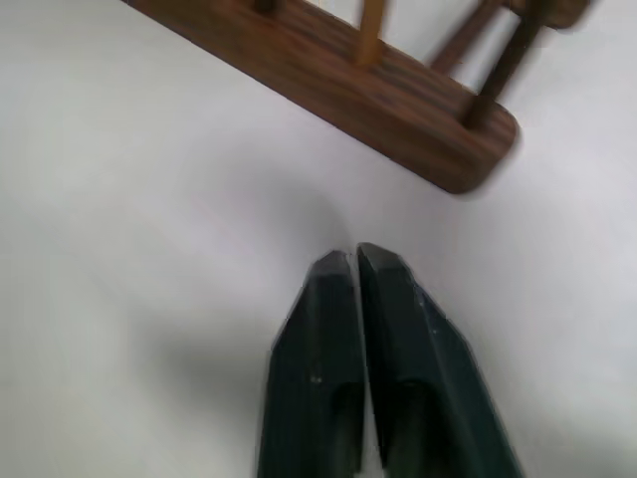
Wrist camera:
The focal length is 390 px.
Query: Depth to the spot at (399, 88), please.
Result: 4.8 in
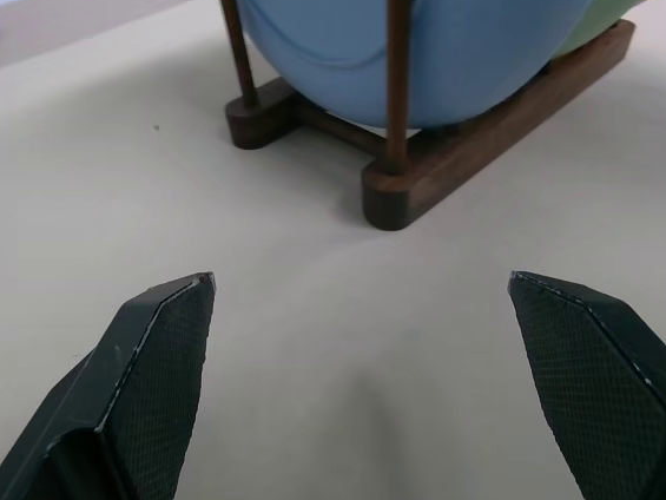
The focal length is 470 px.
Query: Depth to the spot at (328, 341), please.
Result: 5.8 in
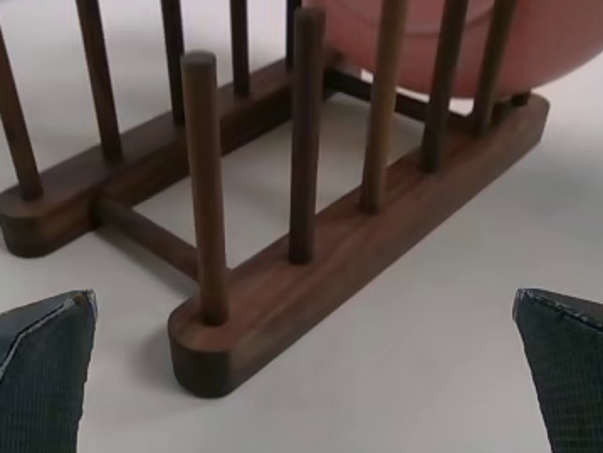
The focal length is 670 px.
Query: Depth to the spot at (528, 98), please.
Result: 11.4 in
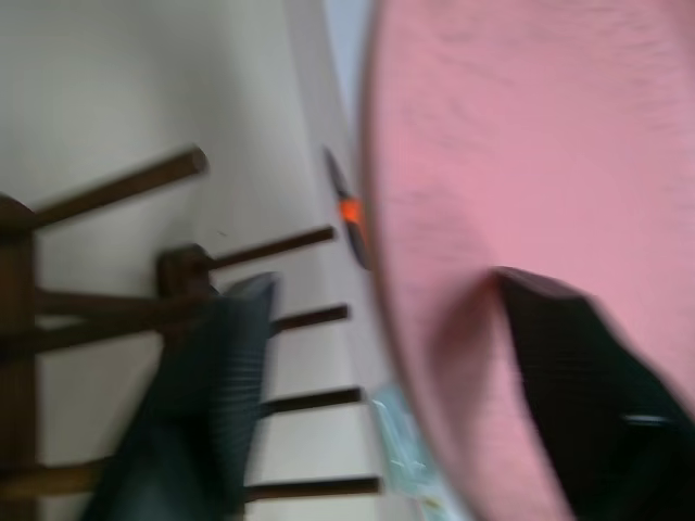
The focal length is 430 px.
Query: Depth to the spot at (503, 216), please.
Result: 4.8 in
